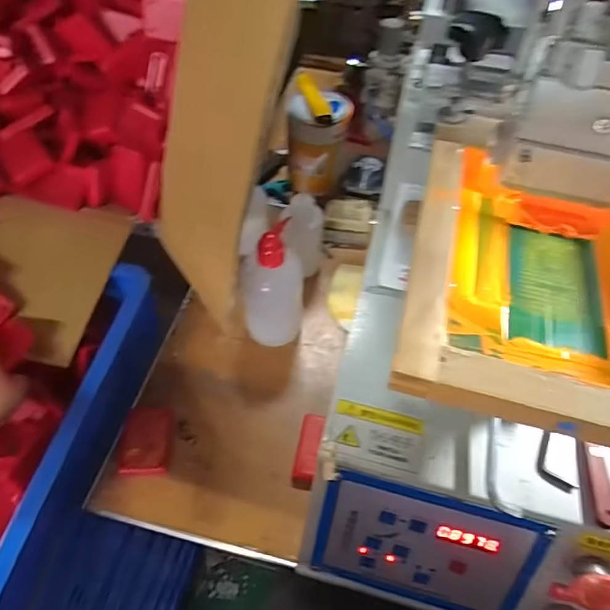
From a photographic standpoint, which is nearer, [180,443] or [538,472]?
[538,472]

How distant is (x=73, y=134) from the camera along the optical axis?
2.160ft

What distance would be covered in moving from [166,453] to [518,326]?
429 millimetres

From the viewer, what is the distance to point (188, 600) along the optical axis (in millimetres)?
1060

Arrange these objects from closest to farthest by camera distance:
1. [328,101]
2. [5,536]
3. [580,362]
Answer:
[580,362]
[5,536]
[328,101]

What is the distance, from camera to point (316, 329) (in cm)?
69.5

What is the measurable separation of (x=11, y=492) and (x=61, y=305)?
22.4cm

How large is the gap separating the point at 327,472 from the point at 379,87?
0.479 metres

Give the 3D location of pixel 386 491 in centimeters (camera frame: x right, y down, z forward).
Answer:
(6.9, 15.9, 40.5)

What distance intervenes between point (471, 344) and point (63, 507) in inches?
17.99

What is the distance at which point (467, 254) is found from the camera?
363mm

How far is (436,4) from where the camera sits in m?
0.446

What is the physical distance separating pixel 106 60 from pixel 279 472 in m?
0.610

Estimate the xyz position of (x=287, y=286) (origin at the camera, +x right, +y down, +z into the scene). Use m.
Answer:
(-0.022, -0.023, 0.597)

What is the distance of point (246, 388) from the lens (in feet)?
2.081

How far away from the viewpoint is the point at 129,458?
22.02 inches

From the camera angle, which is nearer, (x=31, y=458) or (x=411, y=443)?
(x=411, y=443)

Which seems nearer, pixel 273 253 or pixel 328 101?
pixel 273 253

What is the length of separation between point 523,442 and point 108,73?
70.4 cm

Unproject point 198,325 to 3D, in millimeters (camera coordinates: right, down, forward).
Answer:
(-156, 30, 693)

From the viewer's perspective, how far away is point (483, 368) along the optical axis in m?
0.278

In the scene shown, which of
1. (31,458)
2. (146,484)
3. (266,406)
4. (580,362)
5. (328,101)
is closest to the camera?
(580,362)

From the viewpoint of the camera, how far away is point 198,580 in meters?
1.078
